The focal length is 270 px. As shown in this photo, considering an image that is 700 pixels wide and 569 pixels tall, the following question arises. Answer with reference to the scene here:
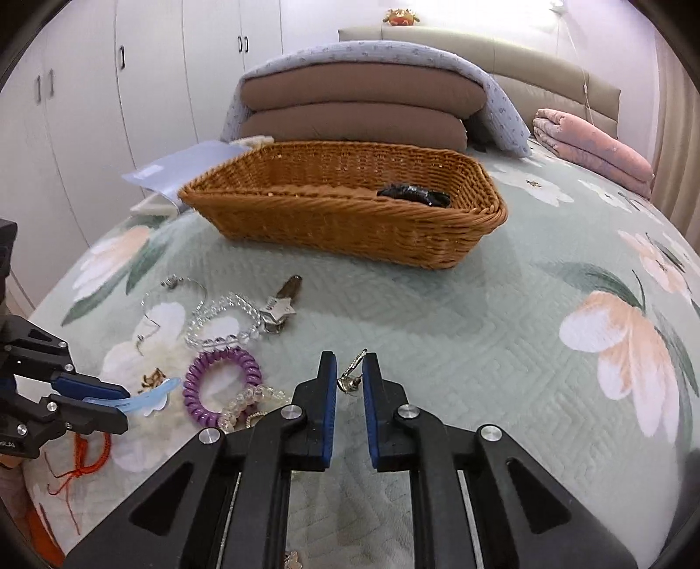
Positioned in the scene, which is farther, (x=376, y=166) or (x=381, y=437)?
(x=376, y=166)

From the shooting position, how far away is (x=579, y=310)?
0.167m

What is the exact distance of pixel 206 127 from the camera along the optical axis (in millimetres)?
1119

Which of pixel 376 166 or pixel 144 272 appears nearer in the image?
pixel 144 272

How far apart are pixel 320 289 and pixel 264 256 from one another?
0.236ft

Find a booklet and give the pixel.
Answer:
(188, 169)

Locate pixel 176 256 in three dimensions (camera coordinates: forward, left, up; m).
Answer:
(0.246, 0.186, 0.038)

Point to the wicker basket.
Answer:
(350, 219)

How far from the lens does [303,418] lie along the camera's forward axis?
76 mm

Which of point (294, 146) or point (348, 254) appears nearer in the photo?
point (348, 254)

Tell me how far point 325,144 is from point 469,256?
8.95 inches

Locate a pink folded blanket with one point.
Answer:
[591, 149]

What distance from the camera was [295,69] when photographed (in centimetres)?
50.0

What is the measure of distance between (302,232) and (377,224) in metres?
0.068

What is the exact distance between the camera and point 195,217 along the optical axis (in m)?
0.313

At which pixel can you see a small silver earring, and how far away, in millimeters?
(352, 374), 146 millimeters

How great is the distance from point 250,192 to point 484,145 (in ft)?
2.448

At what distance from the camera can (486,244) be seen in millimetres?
240

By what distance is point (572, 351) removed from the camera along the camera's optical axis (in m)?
0.140

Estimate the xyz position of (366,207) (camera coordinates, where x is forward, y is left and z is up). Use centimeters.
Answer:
(16.2, -1.1, 5.3)

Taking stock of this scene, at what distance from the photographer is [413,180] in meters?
0.301
